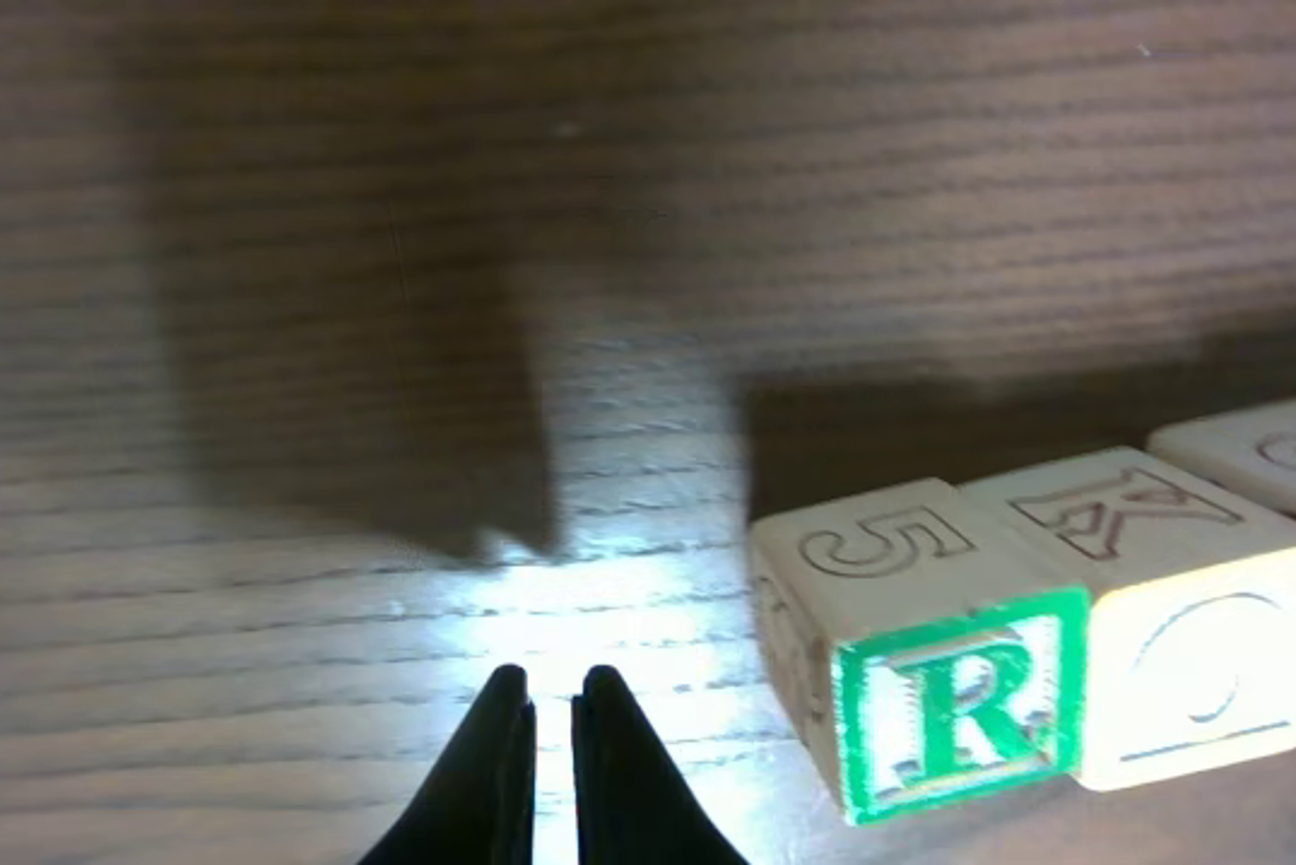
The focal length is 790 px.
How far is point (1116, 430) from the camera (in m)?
0.111
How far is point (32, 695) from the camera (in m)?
0.110
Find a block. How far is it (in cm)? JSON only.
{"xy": [919, 615], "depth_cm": 8.3}
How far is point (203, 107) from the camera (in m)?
0.087
